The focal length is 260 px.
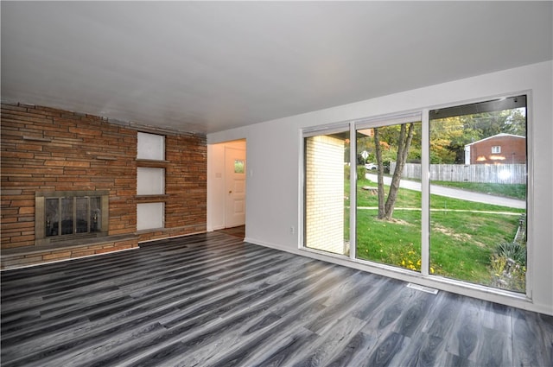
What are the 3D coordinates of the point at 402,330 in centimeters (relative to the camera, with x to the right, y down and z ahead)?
(110, 128, 227)

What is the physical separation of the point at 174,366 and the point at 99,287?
198cm

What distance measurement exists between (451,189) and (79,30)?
4.17m

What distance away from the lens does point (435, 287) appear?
3197 millimetres

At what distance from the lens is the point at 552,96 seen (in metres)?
2.55

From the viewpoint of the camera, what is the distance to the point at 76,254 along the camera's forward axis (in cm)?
439

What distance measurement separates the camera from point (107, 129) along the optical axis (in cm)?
493

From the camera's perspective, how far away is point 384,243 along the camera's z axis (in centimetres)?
384

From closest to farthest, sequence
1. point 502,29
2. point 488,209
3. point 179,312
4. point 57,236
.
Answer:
point 502,29
point 179,312
point 488,209
point 57,236

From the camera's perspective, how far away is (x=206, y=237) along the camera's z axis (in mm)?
5898

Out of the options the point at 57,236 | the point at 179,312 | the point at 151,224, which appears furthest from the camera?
the point at 151,224

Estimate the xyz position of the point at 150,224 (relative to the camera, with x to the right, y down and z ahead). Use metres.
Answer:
(-2.81, 0.91, 5.83)

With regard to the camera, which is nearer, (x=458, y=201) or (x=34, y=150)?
(x=458, y=201)

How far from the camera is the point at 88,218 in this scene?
474cm

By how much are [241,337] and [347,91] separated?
3.11m

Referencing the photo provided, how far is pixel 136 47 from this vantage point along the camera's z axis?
235cm

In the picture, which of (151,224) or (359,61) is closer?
(359,61)

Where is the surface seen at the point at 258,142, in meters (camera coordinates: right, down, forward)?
(-0.37, -0.86, 5.39)

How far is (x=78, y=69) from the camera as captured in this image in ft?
9.30

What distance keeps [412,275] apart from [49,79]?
5.09 meters

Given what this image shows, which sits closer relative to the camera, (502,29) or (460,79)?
(502,29)

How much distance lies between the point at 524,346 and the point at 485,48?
8.32 feet

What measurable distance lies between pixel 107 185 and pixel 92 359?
3797 mm
